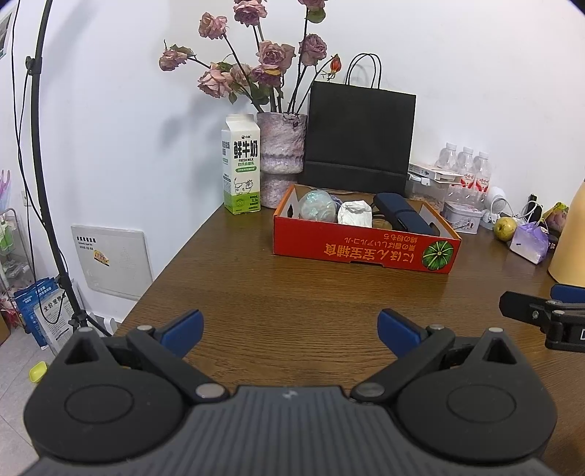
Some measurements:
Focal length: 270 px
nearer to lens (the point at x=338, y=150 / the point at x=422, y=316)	the point at x=422, y=316
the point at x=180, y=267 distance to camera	41cm
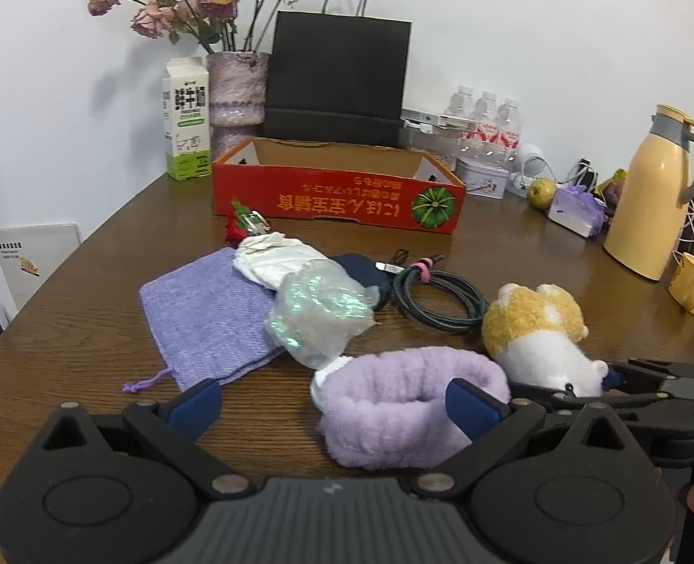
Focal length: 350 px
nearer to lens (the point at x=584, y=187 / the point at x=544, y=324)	the point at x=544, y=324
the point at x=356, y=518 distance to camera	5cm
